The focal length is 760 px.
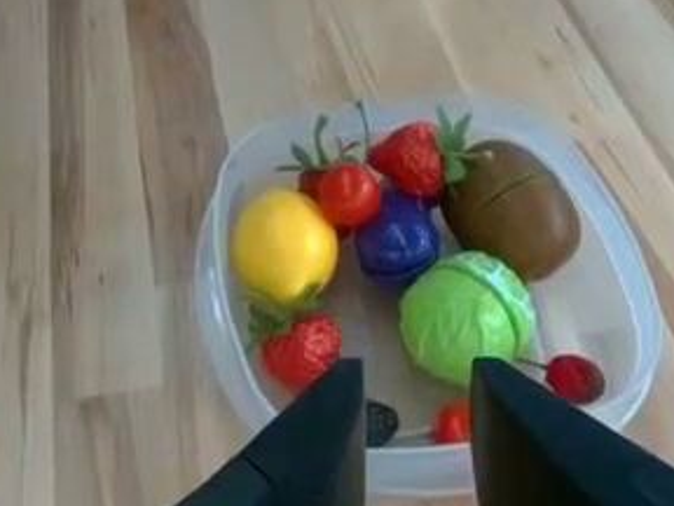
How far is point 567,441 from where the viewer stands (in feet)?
0.251

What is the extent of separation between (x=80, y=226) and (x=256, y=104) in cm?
11.6

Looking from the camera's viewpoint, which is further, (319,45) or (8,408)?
(319,45)

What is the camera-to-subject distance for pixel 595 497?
65mm

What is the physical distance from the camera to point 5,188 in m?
0.365

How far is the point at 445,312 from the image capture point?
11.41 inches

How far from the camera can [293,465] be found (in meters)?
0.073

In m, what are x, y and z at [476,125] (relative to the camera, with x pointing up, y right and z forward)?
(0.069, 0.076, 0.410)

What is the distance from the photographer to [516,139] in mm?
403

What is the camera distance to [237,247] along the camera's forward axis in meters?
0.319

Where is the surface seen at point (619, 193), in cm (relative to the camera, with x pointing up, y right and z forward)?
(3.1, 14.6, 38.9)

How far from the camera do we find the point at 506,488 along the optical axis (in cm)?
8.6

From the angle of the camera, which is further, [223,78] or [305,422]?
[223,78]

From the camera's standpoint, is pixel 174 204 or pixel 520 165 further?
pixel 174 204

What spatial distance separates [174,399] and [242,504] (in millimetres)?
250

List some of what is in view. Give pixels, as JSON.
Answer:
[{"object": "clear tupperware", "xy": [216, 282]}]

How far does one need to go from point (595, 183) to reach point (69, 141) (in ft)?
0.881

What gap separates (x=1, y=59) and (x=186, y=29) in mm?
103
